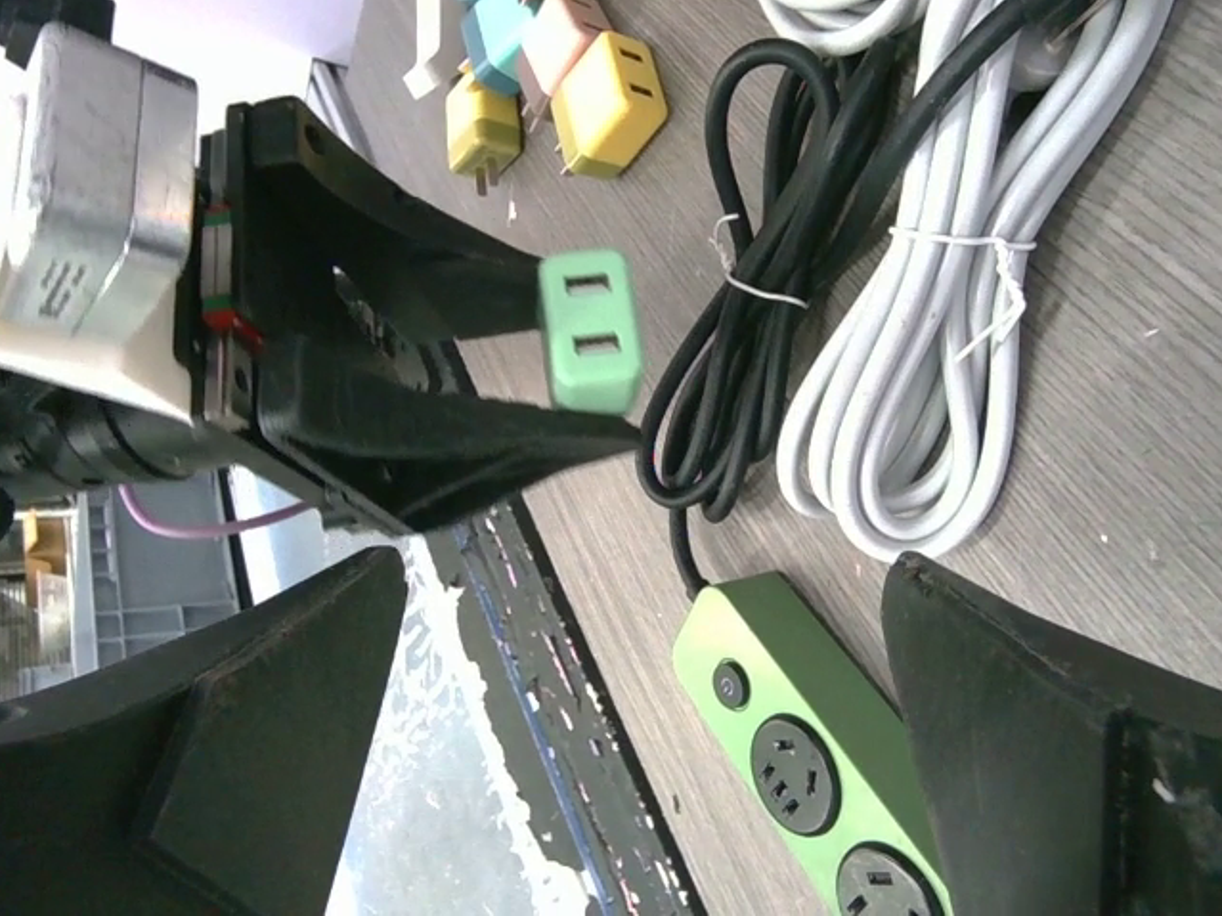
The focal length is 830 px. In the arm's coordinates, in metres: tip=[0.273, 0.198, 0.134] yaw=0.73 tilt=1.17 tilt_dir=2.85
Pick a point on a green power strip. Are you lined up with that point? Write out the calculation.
Green power strip: at (802, 719)
Where the gripper would land if lowered straight down: (996, 538)
Error right in the picture ≈ -0.049 m
Error up in the picture ≈ -0.055 m
Picture right, in the arm's axes = (cos(yaw), sin(yaw)) = (cos(0.73), sin(0.73)) = (0.745, 0.667)
Picture up, in the arm's axes = (-sin(yaw), cos(yaw)) = (-0.667, 0.745)
Move = error right · picture right + error up · picture up = -0.049 · (0.745, 0.667) + (-0.055) · (-0.667, 0.745) = (0.000, -0.074) m
New position = tip + move = (0.273, 0.198) + (0.000, -0.074) = (0.273, 0.124) m
Length of the move = √(0.000² + (-0.074)²) = 0.074 m
Lined up (within 0.02 m)? 0.074 ≥ 0.02, so no
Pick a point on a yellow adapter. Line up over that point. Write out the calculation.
Yellow adapter: at (611, 111)
Where the gripper would land if lowered straight down: (996, 538)
Error right in the picture ≈ -0.143 m
Error up in the picture ≈ 0.164 m
Picture right, in the arm's axes = (cos(yaw), sin(yaw)) = (cos(0.73), sin(0.73)) = (0.745, 0.667)
Picture up, in the arm's axes = (-sin(yaw), cos(yaw)) = (-0.667, 0.745)
Move = error right · picture right + error up · picture up = -0.143 · (0.745, 0.667) + 0.164 · (-0.667, 0.745) = (-0.216, 0.027) m
New position = tip + move = (0.273, 0.198) + (-0.216, 0.027) = (0.057, 0.225) m
Length of the move = √((-0.216)² + 0.027²) = 0.218 m
Lined up already (within 0.02 m)? 0.218 ≥ 0.02, so no
